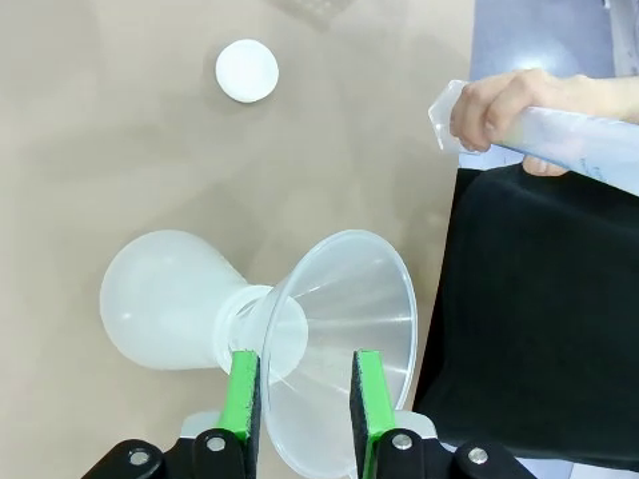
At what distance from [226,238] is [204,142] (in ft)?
0.261

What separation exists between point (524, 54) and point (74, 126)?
8.128 ft

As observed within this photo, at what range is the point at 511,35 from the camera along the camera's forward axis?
86.44 inches

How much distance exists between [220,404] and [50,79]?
29.2 centimetres

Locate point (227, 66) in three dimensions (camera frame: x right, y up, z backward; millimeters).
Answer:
(-75, 144, -380)

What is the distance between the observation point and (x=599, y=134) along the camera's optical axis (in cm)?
24.7

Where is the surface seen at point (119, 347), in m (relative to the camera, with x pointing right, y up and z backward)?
(-0.148, -0.080, -0.332)

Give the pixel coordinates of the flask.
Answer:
(167, 299)

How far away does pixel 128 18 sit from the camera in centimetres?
33.8

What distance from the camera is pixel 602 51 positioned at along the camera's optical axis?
2918mm

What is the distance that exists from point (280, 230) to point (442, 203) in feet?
0.692

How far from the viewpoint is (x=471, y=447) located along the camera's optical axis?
0.363ft

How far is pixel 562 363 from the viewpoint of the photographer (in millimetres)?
421

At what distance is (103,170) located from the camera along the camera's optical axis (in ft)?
1.086

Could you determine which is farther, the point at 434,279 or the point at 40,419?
the point at 434,279

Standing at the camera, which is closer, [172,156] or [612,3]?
[172,156]

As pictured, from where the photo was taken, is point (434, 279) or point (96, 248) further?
point (434, 279)

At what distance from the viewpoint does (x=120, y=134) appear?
0.338m
